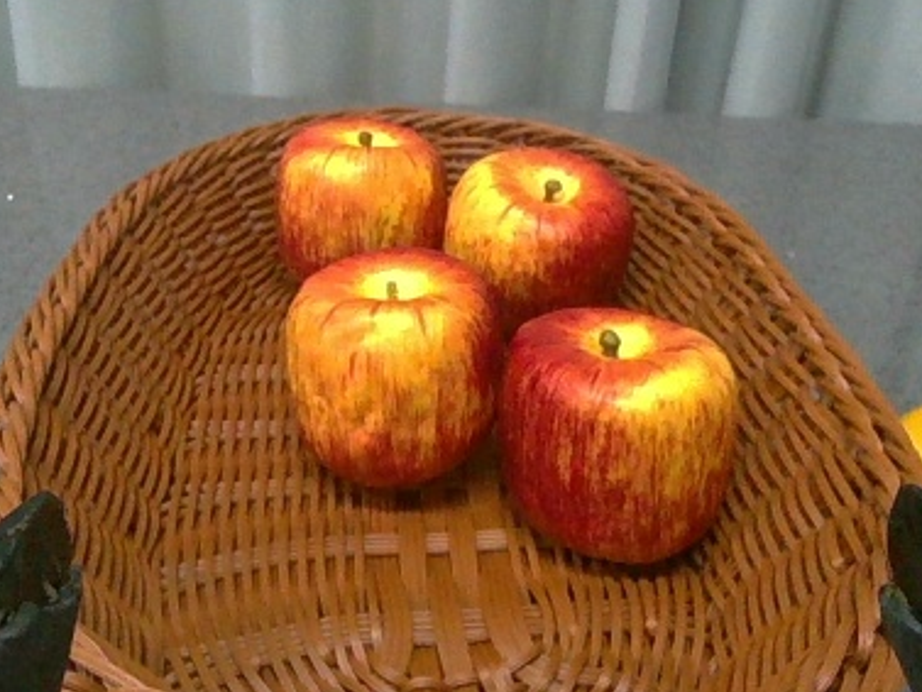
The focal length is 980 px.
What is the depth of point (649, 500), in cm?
25.5
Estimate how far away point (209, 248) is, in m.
0.392
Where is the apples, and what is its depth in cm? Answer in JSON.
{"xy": [387, 370], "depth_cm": 27.2}
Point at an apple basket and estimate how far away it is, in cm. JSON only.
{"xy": [84, 434], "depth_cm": 27.3}
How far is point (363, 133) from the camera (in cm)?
38.1
